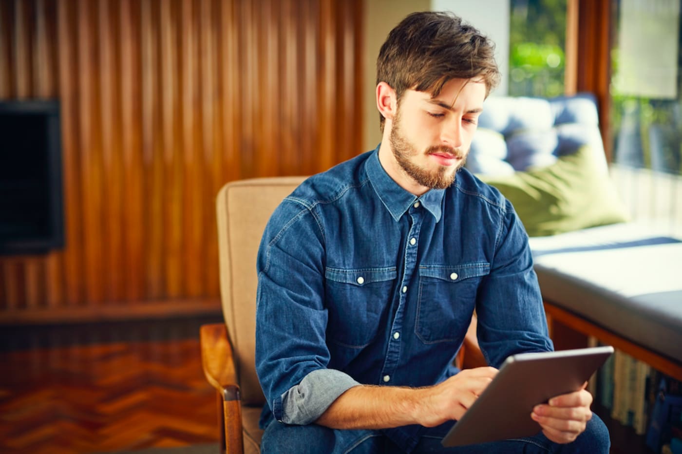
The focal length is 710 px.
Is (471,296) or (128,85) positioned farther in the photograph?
(128,85)

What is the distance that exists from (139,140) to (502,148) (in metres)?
2.04

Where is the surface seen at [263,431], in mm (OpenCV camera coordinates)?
(-165, 434, 1506)

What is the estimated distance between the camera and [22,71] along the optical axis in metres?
3.65

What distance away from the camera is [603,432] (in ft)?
4.20

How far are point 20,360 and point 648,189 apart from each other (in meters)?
2.96

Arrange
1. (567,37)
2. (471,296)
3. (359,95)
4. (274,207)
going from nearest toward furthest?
(471,296) < (274,207) < (567,37) < (359,95)

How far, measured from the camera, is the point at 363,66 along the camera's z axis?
13.4ft

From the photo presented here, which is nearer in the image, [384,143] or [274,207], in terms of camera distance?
[384,143]

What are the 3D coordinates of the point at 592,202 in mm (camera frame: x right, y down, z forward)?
(969, -95, 2732)

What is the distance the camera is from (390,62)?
4.52ft

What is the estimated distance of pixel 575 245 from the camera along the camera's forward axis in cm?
249

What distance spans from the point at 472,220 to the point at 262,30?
109 inches

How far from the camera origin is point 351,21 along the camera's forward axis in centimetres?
405

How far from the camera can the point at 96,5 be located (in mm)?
3715

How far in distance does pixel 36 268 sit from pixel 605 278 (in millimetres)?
2973

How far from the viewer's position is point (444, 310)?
56.4 inches

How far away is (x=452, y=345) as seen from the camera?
58.0 inches

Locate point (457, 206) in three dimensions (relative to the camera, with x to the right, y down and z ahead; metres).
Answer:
(0.24, -0.04, 1.47)

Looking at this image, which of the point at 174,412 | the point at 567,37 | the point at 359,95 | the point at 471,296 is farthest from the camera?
the point at 359,95

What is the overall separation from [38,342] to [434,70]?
2.94 meters

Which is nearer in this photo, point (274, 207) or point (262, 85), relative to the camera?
point (274, 207)

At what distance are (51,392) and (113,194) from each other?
4.17 feet
